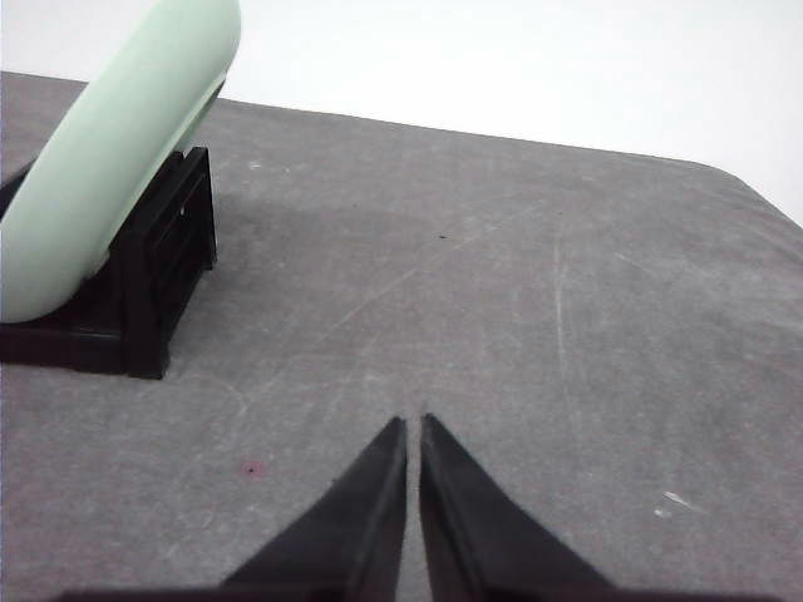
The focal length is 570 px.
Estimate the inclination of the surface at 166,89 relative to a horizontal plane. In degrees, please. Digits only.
88
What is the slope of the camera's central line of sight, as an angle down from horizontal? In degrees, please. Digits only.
34
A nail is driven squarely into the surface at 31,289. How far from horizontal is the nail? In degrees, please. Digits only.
33
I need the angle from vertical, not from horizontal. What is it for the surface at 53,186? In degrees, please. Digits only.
0
